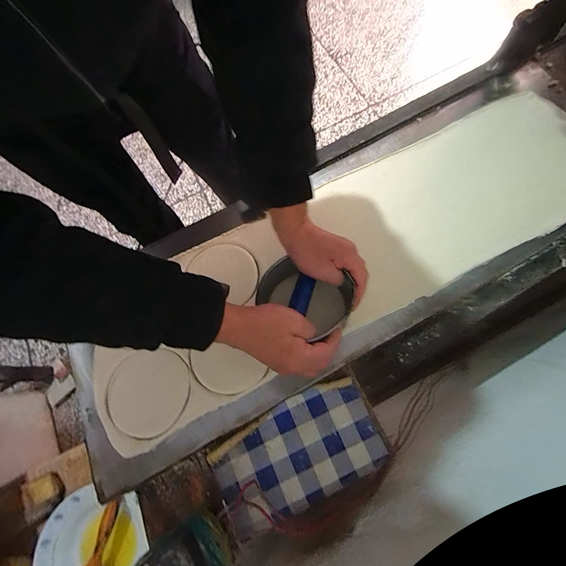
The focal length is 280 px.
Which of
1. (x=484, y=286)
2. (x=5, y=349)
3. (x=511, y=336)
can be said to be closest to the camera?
(x=484, y=286)

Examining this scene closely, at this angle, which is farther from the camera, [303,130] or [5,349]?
[5,349]

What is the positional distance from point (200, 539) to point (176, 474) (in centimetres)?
9.5

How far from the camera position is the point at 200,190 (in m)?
1.254

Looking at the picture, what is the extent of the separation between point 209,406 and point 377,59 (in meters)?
1.700

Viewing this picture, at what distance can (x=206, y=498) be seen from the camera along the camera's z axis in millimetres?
401

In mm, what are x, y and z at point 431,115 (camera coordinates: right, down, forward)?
(290, -326, 519)

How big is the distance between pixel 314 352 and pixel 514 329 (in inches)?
30.54

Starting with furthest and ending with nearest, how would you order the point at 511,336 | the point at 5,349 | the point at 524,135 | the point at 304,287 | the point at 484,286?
the point at 5,349
the point at 511,336
the point at 524,135
the point at 484,286
the point at 304,287

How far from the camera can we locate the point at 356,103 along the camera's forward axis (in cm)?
127.7

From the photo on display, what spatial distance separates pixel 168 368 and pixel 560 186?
2.318ft

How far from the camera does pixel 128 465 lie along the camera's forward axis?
0.405 m

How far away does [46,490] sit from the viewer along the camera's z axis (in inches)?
22.17

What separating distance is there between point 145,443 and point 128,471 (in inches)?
1.54

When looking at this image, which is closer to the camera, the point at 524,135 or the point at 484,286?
the point at 484,286

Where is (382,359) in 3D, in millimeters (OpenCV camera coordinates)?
(350, 263, 977)

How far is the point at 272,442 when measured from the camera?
17.04 inches

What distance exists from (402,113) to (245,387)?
57.4cm

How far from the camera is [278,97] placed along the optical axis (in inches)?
12.34

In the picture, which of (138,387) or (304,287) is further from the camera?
(138,387)

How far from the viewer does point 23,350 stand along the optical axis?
45.79 inches

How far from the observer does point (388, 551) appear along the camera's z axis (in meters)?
0.329

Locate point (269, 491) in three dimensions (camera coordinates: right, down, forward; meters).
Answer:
(-0.017, 0.294, 0.418)
